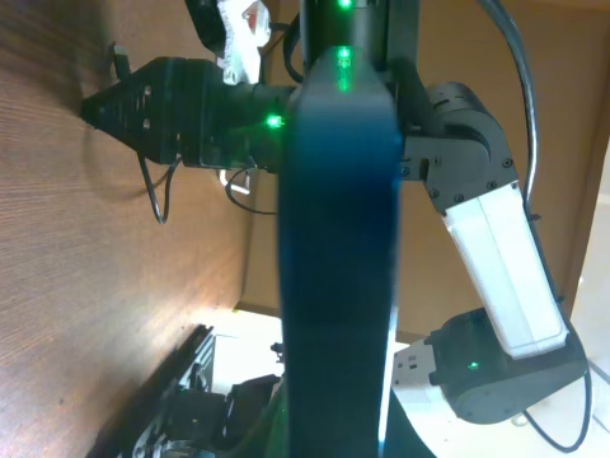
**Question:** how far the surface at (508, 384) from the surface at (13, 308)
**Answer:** Estimated: 37.4 centimeters.

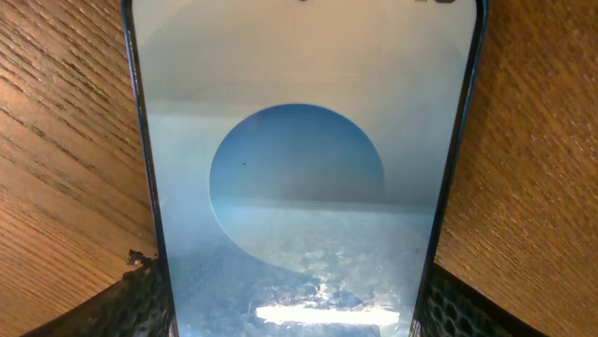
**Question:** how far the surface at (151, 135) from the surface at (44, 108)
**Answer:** Estimated: 3.8 centimeters.

